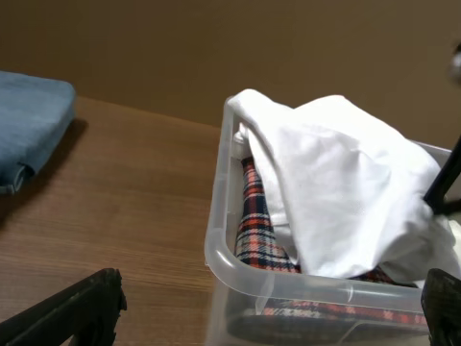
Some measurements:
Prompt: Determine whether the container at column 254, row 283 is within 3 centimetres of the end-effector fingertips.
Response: no

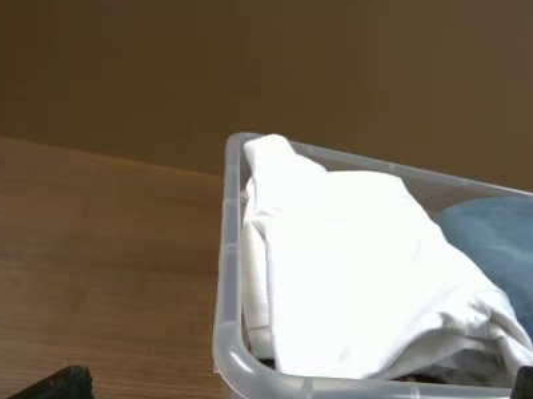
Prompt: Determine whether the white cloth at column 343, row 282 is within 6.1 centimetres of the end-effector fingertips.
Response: no

